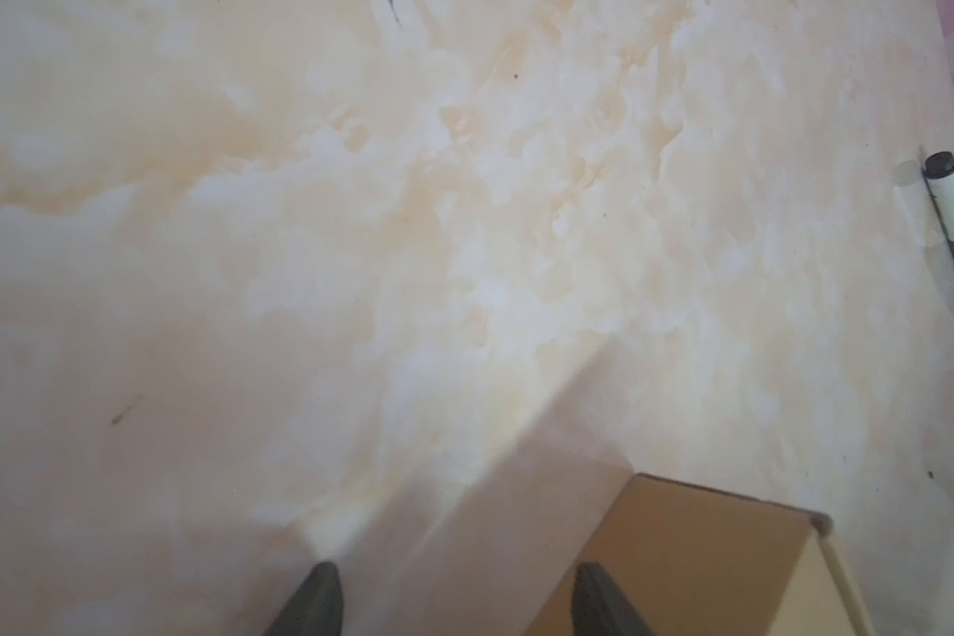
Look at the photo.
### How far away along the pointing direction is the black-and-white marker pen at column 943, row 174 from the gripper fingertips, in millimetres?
Moving straight along its axis, the tool tip reaches the level of the black-and-white marker pen at column 943, row 174 after 248 millimetres.

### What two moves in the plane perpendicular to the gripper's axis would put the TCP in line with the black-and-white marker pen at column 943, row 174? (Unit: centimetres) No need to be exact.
To center the black-and-white marker pen at column 943, row 174 on the tool axis, the gripper moves 32 centimetres right and 3 centimetres up.

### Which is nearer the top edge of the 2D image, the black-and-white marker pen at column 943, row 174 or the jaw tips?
The black-and-white marker pen at column 943, row 174 is nearer the top of the 2D image than the jaw tips.

